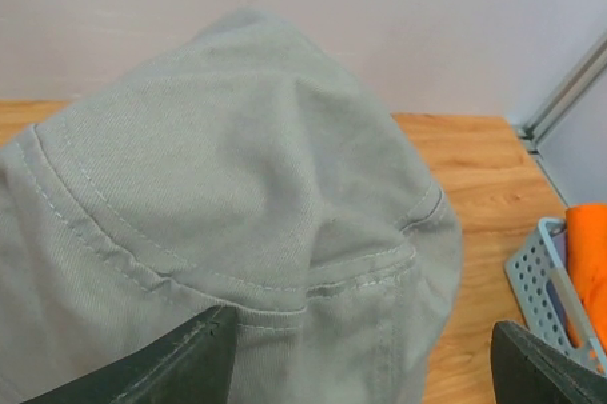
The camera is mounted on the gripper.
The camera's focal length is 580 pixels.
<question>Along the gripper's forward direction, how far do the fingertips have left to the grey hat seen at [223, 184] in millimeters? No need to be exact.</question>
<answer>~30 mm</answer>
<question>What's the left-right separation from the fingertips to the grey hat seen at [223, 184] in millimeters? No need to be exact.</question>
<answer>left: 37 mm</answer>
